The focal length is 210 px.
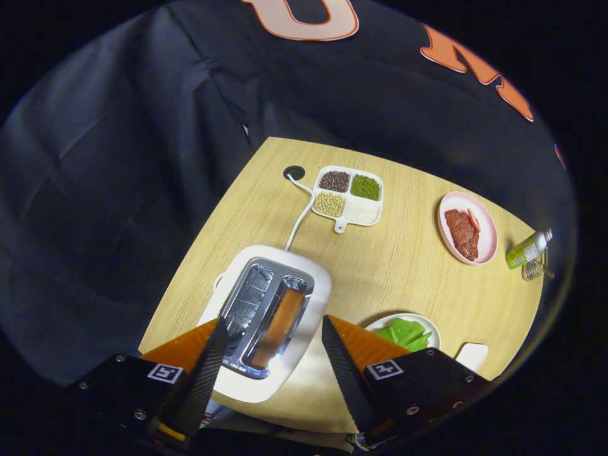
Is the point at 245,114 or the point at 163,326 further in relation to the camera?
the point at 245,114

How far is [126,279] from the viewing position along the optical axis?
0.521 m

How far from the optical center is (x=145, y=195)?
0.546m

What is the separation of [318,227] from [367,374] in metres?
0.384

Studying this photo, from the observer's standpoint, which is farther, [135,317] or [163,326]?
[135,317]

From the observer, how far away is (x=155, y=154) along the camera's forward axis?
531 millimetres

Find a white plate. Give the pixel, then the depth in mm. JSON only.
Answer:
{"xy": [420, 320], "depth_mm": 303}

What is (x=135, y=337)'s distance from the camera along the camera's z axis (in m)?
0.549

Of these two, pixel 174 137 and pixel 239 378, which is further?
pixel 174 137

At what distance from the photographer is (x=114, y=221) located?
1.496ft

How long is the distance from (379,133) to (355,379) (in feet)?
2.249

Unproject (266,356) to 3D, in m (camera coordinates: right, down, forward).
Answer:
(-0.034, 0.154, 0.176)

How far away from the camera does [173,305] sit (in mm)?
366

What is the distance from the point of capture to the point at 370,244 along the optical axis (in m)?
0.414

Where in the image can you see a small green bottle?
[527, 248]

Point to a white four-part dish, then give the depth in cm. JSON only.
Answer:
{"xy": [348, 196], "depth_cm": 45.1}

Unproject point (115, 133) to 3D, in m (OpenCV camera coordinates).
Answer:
(-0.540, -0.344, 0.358)

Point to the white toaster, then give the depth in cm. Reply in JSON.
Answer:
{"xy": [268, 313], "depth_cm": 20.5}

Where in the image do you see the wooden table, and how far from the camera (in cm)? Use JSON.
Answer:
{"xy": [394, 266], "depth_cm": 38.7}

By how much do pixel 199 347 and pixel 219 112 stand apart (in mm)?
823

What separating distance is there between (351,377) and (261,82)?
0.867 metres

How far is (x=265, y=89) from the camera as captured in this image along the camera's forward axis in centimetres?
60.8

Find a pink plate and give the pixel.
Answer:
(486, 231)
